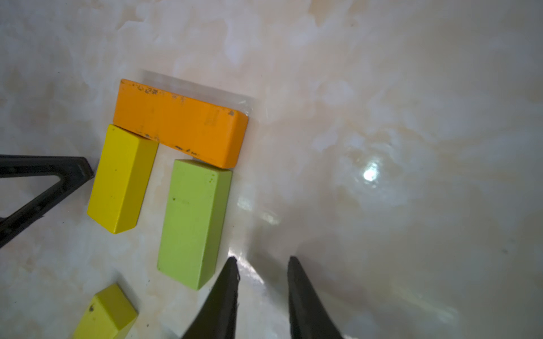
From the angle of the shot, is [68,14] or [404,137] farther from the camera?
[68,14]

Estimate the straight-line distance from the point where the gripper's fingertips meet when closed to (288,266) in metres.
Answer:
0.01

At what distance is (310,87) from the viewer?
9.6 centimetres

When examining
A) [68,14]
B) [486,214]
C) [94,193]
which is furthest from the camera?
[68,14]

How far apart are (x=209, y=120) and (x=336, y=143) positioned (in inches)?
2.54

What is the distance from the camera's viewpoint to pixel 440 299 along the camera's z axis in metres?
0.08

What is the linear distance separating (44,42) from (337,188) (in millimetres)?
274

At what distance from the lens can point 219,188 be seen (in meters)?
0.10

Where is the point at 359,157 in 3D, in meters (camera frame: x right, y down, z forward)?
(0.043, -0.003, 0.088)

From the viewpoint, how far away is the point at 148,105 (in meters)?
0.11

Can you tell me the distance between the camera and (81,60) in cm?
15.4

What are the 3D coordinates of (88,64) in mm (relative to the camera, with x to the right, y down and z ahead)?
(-141, -74, 151)

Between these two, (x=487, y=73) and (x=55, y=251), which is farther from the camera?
(x=55, y=251)

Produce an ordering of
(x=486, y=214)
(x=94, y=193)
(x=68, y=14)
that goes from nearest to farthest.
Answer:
(x=486, y=214) < (x=94, y=193) < (x=68, y=14)

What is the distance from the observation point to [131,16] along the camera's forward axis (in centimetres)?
13.7

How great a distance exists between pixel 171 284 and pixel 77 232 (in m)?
0.10

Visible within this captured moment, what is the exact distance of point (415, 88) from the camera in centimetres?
8.2

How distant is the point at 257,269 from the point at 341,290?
4.3 centimetres

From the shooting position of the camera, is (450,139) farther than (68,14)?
No

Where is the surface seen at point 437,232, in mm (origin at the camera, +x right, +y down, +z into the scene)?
(71, 26, 78)

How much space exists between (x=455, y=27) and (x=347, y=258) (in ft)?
0.34

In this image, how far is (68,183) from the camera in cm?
13.0

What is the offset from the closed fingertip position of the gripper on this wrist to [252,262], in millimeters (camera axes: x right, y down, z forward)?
(-8, 0, 9)

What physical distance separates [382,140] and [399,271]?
5.4 centimetres

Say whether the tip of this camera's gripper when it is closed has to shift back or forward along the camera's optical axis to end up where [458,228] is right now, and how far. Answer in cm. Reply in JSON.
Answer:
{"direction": "back", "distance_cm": 1.9}

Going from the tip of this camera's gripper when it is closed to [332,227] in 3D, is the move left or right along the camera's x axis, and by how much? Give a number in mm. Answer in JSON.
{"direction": "right", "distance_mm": 31}

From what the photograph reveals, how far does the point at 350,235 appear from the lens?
89 mm
